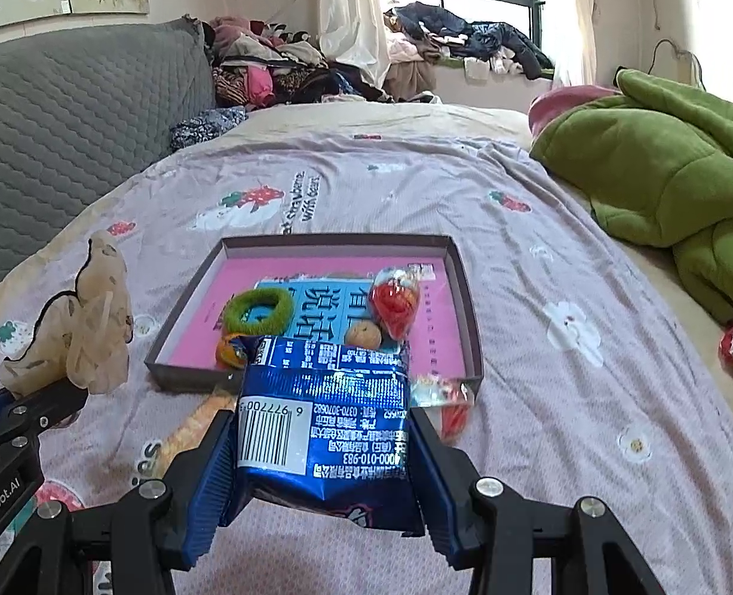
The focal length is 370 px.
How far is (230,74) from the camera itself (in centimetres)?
152.3

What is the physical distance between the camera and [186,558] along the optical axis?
0.174ft

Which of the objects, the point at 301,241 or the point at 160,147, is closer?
the point at 301,241

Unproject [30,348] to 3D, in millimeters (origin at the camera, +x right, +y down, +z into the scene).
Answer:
(-144, 20, 108)

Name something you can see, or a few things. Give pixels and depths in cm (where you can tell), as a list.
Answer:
- blue snack packet (322, 418): 9.8 cm
- small brown ball (362, 335): 31.8 cm
- green hair ring (260, 310)
- red wrapped sweet (395, 301): 32.7 cm
- green blanket (684, 185)
- shallow box tray (469, 316): 34.1 cm

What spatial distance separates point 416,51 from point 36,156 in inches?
95.88

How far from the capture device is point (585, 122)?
58.6cm

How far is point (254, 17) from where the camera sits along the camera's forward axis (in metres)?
1.962

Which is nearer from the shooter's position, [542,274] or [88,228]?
[542,274]

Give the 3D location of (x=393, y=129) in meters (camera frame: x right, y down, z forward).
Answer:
(0.095, -0.518, 1.051)

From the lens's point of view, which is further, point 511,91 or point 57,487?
point 511,91

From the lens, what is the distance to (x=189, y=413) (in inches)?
10.90

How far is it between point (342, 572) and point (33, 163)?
991 mm

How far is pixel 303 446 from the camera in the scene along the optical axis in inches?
3.64

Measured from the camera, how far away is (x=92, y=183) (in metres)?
0.769

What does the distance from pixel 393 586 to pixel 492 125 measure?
51.77 inches

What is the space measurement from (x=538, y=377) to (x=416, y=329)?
128 millimetres

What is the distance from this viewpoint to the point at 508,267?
442 millimetres
